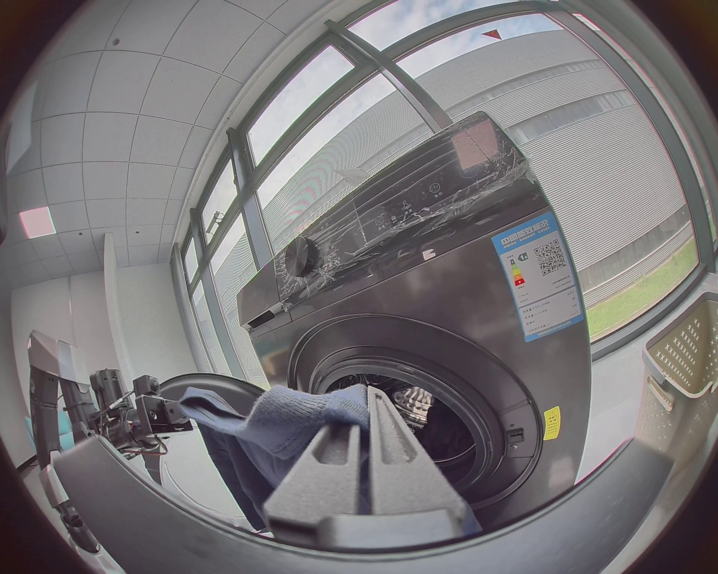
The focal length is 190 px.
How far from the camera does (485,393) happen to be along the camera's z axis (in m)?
0.191

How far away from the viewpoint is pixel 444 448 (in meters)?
0.332

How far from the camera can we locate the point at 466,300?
0.187 meters

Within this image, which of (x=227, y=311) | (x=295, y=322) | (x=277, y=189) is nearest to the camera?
(x=295, y=322)

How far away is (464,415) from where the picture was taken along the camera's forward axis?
0.203 meters

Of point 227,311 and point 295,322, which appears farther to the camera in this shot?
point 227,311

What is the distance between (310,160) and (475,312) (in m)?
1.466

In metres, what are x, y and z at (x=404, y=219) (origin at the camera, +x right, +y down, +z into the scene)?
(0.049, -0.071, 0.201)

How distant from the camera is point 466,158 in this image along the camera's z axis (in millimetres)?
159

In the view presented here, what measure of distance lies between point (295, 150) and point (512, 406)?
175.5cm

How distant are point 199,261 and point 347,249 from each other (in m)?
3.074

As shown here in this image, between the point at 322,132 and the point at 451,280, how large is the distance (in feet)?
4.866

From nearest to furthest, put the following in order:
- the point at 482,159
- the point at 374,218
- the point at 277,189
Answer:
the point at 482,159, the point at 374,218, the point at 277,189

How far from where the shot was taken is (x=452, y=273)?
0.191m

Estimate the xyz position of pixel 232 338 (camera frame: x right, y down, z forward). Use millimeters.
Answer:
(-1605, 665, 2147)

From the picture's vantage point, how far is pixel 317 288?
284mm

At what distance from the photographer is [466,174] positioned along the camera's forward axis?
6.33 inches

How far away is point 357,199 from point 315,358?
271 mm

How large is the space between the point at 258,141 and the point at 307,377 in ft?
6.953

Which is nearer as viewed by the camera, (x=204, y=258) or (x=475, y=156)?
(x=475, y=156)

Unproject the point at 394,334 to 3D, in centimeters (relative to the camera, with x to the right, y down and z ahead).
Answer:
(4.4, 6.2, 24.2)

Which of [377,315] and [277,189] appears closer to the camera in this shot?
[377,315]

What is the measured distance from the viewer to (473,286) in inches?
7.13
